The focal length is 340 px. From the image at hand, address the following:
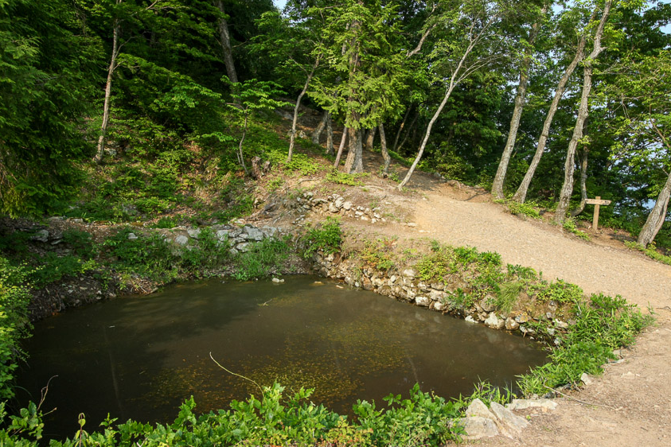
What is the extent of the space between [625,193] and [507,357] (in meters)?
19.0

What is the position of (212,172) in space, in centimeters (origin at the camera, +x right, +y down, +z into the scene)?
(-506, -212, 1461)

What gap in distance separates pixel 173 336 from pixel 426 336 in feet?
15.5

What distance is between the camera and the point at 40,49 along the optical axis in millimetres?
6156

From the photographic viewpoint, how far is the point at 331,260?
1024 centimetres

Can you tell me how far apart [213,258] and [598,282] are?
32.3 ft

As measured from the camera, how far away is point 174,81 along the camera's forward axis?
14603 millimetres

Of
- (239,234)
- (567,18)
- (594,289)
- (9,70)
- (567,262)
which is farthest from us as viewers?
(567,18)

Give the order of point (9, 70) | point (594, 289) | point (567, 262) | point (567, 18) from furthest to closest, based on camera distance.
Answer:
point (567, 18) → point (567, 262) → point (594, 289) → point (9, 70)

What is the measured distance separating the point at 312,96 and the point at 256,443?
1312cm

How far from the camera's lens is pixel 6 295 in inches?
189

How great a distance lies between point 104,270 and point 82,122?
131 inches

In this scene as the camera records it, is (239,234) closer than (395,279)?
No

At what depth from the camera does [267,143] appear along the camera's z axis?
52.1 feet

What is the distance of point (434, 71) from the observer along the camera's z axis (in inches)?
634

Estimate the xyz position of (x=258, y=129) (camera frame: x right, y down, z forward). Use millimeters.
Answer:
(-3716, -4619, 17140)

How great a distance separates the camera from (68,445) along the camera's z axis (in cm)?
271

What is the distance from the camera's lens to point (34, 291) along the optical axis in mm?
7090

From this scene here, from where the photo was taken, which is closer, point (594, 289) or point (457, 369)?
point (457, 369)

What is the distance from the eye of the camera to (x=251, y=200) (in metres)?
13.4

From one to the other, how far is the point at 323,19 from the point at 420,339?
13573 mm

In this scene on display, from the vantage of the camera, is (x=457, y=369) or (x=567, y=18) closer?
(x=457, y=369)

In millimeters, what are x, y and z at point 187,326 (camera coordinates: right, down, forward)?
(-2800, 1977, 6685)
